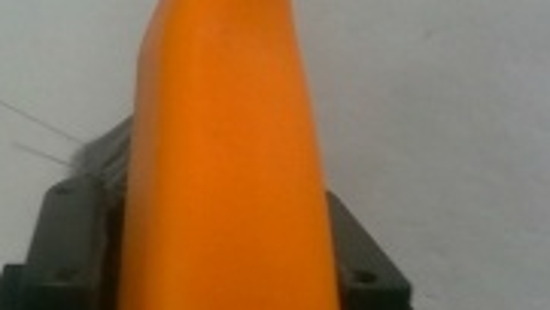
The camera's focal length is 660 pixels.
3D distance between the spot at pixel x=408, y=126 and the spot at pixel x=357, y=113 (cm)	1.1
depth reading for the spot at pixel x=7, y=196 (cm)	15.0
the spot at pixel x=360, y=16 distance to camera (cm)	16.6
